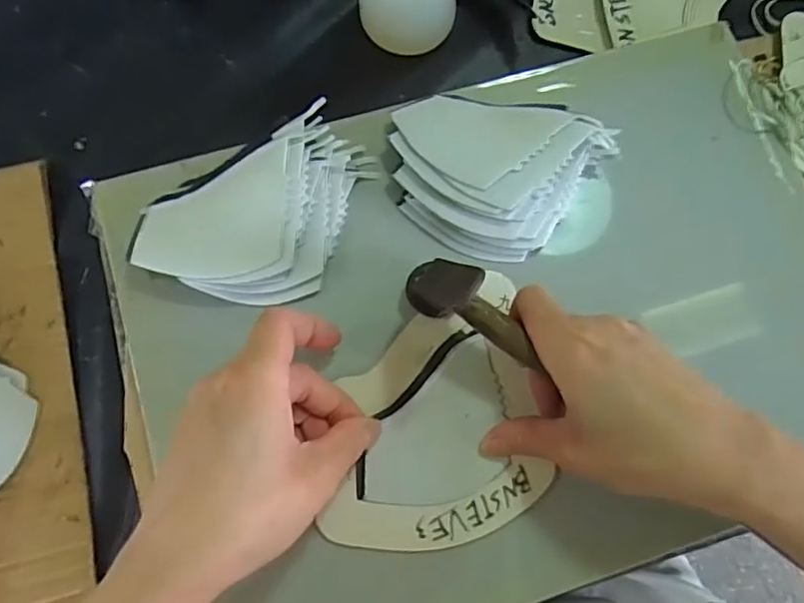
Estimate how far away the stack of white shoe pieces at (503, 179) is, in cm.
33.0
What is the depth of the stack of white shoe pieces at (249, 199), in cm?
32.5
